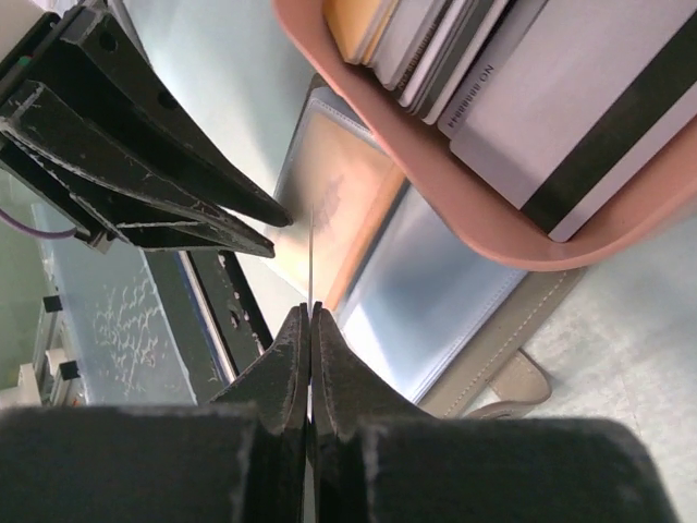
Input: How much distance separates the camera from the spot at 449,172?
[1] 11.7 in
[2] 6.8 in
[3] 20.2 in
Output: [2] 6.8 in
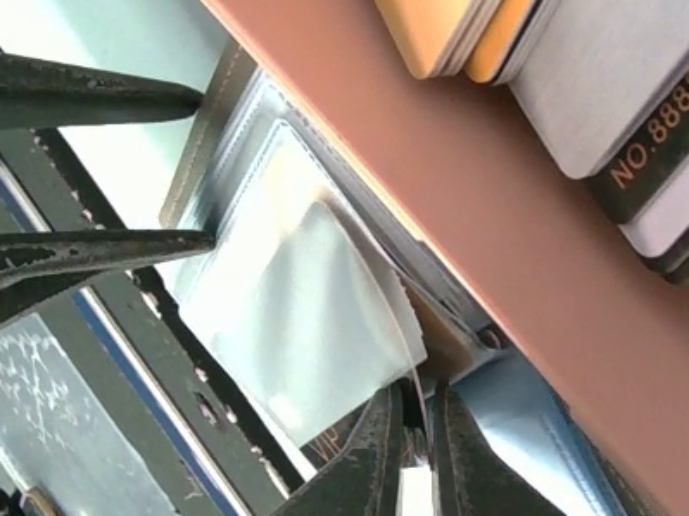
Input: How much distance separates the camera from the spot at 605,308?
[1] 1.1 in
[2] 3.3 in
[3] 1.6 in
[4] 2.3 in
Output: [2] 3.3 in
